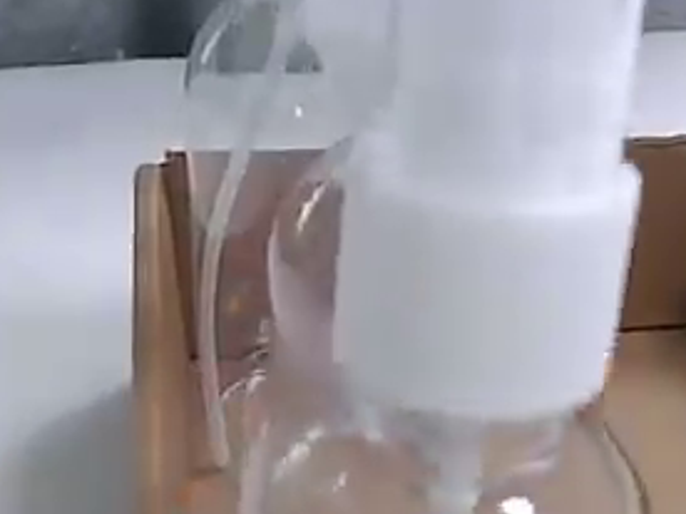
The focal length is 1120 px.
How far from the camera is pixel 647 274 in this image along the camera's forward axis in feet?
0.91

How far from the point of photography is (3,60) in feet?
1.26

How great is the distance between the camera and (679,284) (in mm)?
279

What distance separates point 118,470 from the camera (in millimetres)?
244

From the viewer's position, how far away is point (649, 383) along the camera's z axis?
0.27 metres

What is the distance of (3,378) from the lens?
268 mm

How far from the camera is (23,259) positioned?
0.31m

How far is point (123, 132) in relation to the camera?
0.37m
